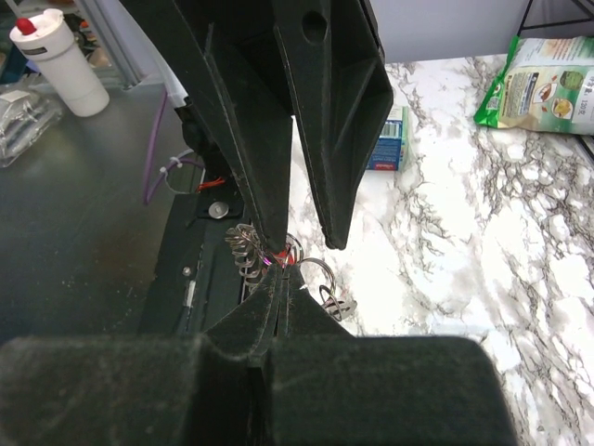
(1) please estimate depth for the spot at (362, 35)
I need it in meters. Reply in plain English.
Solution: Along the camera's viewing axis, the spot at (362, 35) is 0.141 meters out.
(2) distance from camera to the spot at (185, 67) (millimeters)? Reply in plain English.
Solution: In camera coordinates, the spot at (185, 67) has a depth of 136 millimeters.
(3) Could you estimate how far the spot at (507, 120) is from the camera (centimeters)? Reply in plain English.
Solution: From the lens, the spot at (507, 120) is about 54.7 centimeters away.
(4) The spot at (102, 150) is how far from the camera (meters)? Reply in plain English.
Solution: The range from the camera to the spot at (102, 150) is 0.648 meters.
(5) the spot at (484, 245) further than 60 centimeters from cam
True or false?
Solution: False.
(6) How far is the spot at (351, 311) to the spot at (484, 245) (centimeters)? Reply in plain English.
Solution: The straight-line distance between the spot at (351, 311) and the spot at (484, 245) is 19.1 centimeters.
